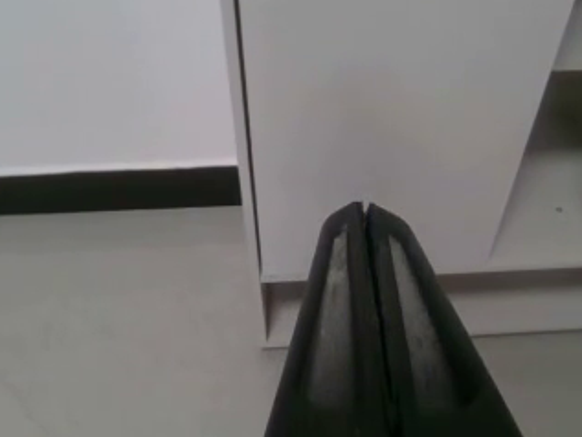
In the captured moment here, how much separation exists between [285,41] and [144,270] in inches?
15.63

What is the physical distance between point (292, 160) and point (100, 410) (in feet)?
1.087

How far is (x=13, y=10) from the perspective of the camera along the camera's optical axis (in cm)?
59.0

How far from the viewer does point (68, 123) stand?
0.673 meters

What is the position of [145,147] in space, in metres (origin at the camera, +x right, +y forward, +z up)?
(-0.167, 0.699, 0.080)

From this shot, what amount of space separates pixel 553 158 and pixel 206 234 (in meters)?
0.403

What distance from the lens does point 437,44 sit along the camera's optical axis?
387 millimetres

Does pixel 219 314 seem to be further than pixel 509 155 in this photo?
Yes

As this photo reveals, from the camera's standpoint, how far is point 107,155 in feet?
2.301

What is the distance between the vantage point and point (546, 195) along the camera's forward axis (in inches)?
23.84

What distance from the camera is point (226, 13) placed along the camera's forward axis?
363mm

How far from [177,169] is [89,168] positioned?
0.331 ft

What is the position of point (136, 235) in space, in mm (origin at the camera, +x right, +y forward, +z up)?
(-186, 728, -22)

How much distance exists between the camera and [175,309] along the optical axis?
66.4cm

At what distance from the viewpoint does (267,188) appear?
1.520ft

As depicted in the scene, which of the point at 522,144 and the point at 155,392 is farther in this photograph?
the point at 155,392

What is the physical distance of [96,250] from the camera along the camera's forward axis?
2.350 feet

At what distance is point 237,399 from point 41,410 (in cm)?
19.2

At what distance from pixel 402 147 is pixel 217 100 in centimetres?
28.2

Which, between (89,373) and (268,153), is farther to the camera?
(89,373)

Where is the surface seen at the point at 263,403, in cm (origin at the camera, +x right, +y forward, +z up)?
(-2.9, 59.5, -18.5)
